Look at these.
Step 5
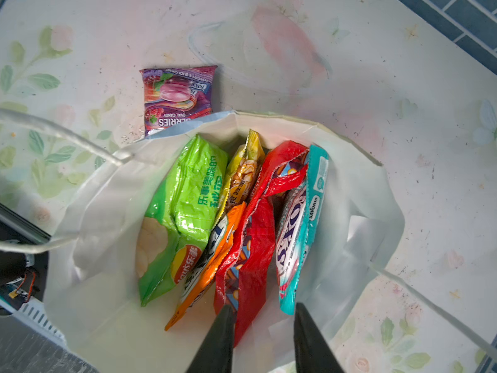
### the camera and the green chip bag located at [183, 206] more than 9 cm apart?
yes

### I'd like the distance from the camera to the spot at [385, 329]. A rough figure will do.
39 cm

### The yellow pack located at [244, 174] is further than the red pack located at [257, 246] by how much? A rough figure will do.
4 cm

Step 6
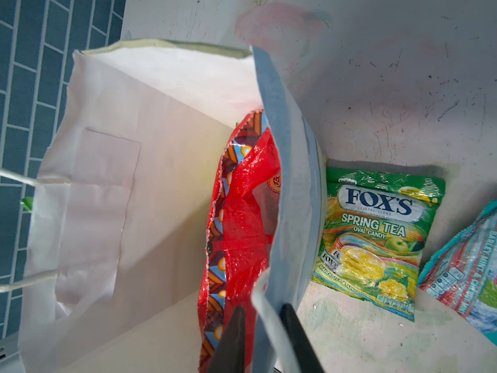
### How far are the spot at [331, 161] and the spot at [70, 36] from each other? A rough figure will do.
69 cm

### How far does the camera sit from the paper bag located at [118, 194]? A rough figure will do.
17 cm

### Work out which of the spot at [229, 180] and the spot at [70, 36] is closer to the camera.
the spot at [229, 180]

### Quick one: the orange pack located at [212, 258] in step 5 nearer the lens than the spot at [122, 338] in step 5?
no

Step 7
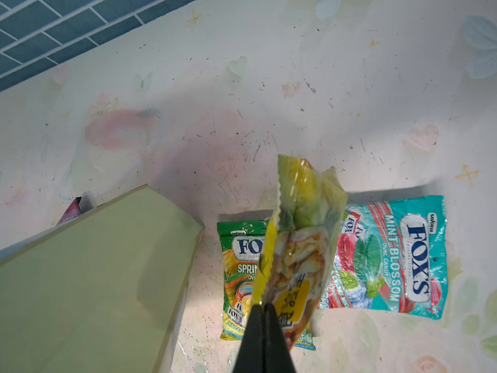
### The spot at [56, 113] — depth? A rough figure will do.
49 cm

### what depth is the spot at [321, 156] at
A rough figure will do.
30 cm

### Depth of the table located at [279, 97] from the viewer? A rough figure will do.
34 cm

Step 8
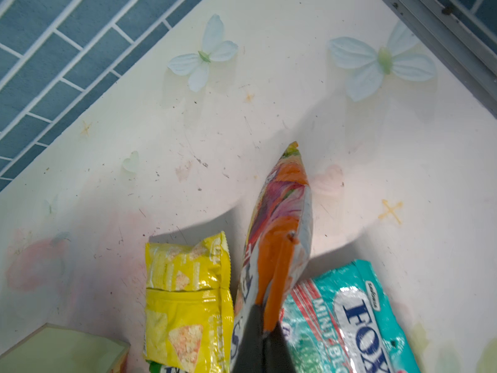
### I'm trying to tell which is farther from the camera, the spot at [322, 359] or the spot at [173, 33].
the spot at [173, 33]

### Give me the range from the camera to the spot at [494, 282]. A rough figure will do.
16 cm

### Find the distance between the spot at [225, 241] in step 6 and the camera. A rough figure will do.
16 cm

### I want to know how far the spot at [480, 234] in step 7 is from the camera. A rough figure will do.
24 cm

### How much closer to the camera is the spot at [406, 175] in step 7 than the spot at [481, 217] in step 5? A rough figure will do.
12 cm

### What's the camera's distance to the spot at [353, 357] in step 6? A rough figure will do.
28 cm

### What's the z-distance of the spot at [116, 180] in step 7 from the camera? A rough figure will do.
42 cm

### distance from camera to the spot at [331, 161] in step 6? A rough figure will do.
31 cm

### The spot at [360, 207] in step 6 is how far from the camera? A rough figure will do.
26 cm

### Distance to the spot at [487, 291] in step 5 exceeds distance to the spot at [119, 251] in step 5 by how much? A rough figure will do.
19 cm

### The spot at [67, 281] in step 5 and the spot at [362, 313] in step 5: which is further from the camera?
the spot at [362, 313] in step 5

